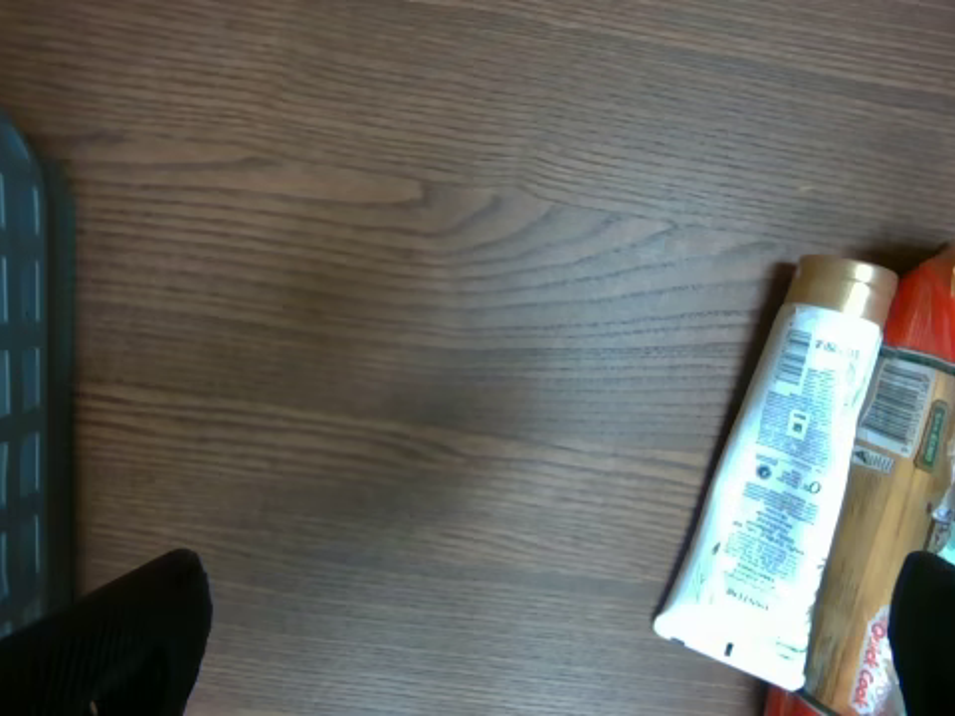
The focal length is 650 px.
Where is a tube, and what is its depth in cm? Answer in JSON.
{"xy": [733, 613], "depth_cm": 32.9}
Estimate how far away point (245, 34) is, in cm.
31.5
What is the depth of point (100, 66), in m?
0.310
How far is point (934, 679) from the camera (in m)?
0.079
